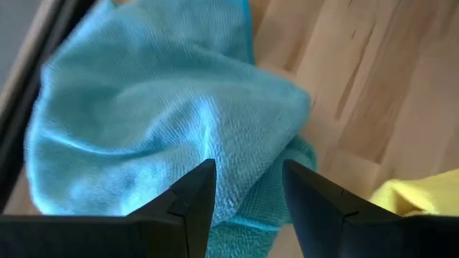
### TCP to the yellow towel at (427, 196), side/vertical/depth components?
Right 4.1 inches / down 1.0 inches / forward 0.6 inches.

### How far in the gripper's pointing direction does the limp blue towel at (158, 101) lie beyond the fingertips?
About 1.9 inches.

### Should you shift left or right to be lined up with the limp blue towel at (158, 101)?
Left.

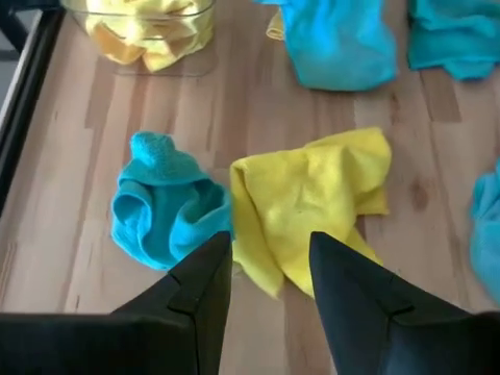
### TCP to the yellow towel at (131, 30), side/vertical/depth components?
Left 5.3 inches / up 3.7 inches / forward 12.2 inches.

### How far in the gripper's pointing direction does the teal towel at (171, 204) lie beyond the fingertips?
About 7.8 inches.

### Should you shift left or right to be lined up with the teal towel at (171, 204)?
Left.

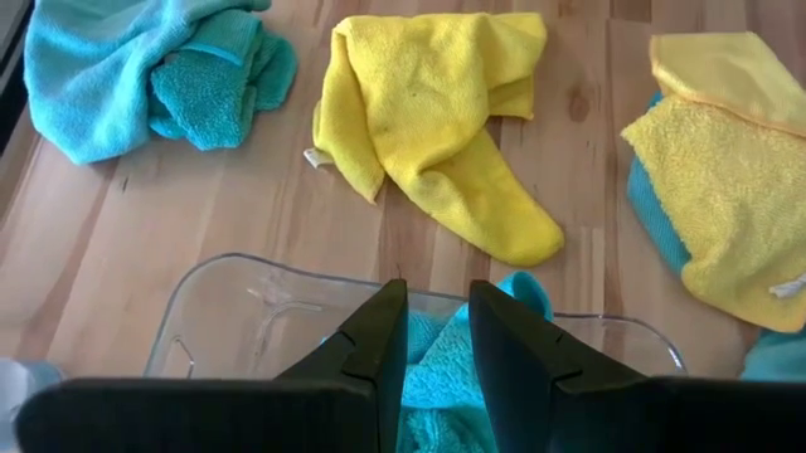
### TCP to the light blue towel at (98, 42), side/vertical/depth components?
Left 9.7 inches / up 3.4 inches / forward 9.5 inches.

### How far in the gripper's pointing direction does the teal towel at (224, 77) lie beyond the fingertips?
About 8.7 inches.

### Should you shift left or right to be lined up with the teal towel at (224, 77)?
Left.

